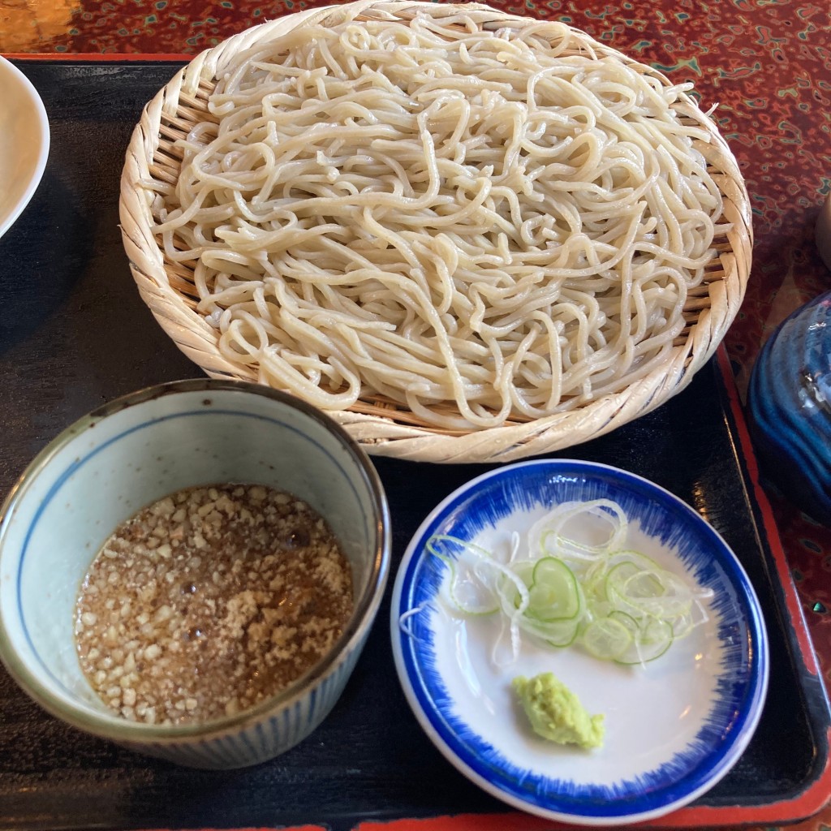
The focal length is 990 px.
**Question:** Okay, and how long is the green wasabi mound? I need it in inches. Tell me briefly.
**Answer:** My estimate is 1.1 inches.

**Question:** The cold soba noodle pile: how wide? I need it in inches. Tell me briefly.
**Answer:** About 7.2 inches.

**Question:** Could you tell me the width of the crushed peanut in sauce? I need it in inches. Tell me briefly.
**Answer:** Around 2.8 inches, I'd say.

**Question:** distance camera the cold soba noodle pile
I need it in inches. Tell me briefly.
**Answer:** It's roughly 12.8 inches from the lens.

